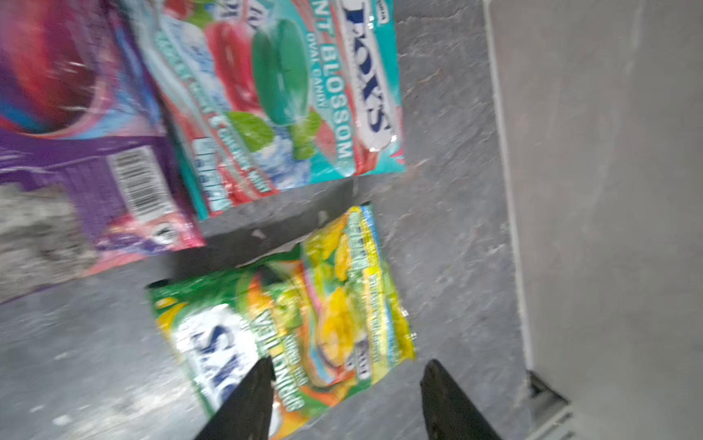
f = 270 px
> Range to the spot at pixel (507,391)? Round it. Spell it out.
Thirty-one centimetres.
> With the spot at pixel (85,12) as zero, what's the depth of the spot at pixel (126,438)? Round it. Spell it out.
Five centimetres.
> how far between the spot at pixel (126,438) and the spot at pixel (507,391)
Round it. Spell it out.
Thirty-five centimetres.
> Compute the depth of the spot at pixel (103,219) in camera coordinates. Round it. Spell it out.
Thirteen centimetres.
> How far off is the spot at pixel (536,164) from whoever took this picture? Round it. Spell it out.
Twenty-six centimetres.
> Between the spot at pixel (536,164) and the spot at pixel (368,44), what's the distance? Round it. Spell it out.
Twenty centimetres.
